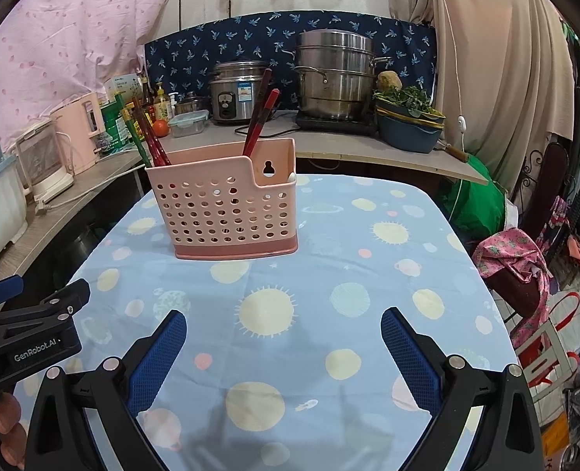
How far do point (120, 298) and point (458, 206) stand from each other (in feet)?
3.31

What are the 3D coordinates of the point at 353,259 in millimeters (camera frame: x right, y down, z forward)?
(87, 33, 325)

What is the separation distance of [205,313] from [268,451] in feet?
0.56

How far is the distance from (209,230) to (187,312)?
11.1 centimetres

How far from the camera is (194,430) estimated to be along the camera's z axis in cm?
15.2

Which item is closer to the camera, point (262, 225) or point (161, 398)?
point (161, 398)

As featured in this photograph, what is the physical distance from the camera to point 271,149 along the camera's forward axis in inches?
12.09

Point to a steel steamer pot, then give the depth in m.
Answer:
(334,81), 0.642 m

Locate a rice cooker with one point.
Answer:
[236, 92]

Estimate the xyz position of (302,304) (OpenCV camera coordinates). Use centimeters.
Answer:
(1.5, 7.9, 26.9)

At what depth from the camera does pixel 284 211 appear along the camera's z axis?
302 mm

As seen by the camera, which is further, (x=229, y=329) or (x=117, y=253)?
(x=117, y=253)

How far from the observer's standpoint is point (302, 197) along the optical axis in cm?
46.5

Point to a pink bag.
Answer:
(517, 268)

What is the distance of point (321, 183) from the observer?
0.52 m

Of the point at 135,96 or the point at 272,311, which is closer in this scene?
the point at 272,311

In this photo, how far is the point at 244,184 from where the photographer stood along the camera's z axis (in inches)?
10.60

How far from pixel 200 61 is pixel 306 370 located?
4.297 feet

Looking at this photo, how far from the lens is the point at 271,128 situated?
0.80 m

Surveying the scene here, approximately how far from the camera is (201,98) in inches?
37.22
